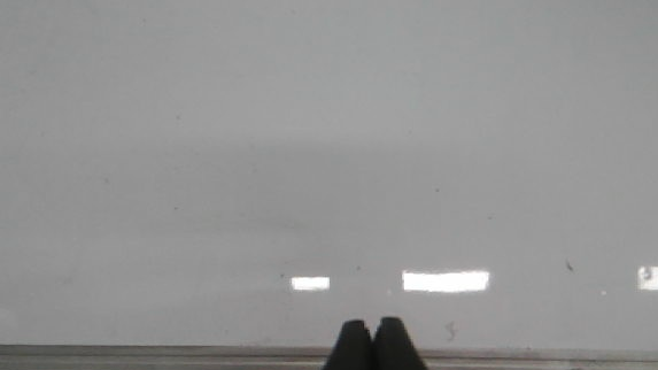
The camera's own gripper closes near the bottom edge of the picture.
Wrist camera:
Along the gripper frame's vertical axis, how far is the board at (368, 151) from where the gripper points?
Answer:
2.6 cm up
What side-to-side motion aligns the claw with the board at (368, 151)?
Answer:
0.1 cm left
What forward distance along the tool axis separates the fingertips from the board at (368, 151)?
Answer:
7.0 cm
